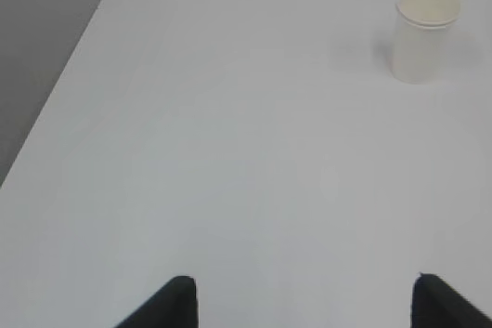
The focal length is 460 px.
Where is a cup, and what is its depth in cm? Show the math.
Pixel: (428, 9)
Opposite edges: (395, 32), (445, 37)
Apparent size = sqrt((445 - 395)^2 + (37 - 32)^2) = 50 px
Actual size ≈ 5.3 cm
Depth = focal length * actual size / apparent size = 460 * 5.3 / 50 = 48.8 cm
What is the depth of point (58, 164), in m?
0.467
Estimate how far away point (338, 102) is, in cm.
52.4
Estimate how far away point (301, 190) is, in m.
0.444
